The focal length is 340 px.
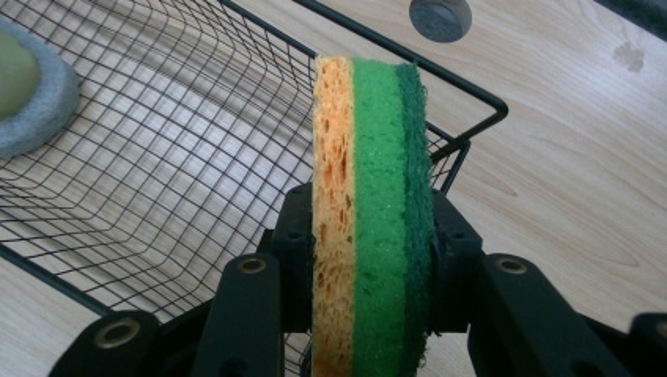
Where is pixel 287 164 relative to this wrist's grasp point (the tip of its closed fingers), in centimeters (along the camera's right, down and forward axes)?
(-4.0, -2.3, 11.8)

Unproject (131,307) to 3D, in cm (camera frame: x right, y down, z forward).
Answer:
(-12.3, 7.3, 20.6)

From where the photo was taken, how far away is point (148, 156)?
223 mm

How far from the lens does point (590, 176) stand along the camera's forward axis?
0.813 feet

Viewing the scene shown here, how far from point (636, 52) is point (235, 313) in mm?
359

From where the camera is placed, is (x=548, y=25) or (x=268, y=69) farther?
(x=548, y=25)

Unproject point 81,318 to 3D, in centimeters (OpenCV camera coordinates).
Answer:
(-15.1, 7.8, 20.3)

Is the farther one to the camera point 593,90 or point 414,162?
point 593,90

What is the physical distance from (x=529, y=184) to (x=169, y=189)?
24.7cm

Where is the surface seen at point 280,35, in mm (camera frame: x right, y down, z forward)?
(-25, -74, 164)

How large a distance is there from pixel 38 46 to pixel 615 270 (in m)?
0.407

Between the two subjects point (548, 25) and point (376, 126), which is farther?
point (548, 25)

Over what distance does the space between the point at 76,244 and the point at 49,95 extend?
92 millimetres

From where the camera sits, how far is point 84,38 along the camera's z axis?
0.234m

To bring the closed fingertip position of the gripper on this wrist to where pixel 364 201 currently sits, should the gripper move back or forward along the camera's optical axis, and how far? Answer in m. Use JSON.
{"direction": "back", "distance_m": 0.038}

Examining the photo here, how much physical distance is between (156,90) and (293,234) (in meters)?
0.206

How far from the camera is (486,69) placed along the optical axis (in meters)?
0.257

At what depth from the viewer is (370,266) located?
2.86 inches

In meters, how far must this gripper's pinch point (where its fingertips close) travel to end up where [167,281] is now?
0.158

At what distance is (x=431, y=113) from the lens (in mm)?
247

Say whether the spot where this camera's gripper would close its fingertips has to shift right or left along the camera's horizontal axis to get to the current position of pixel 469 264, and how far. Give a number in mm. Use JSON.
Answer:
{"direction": "right", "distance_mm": 21}

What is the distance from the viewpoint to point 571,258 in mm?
235

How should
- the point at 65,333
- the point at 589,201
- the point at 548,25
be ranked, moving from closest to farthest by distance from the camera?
the point at 65,333 < the point at 589,201 < the point at 548,25

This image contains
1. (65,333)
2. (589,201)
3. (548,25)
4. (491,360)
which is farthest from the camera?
(548,25)

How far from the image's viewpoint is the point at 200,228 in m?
0.217

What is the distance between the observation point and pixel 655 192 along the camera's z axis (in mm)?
250

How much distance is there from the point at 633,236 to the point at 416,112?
259 mm
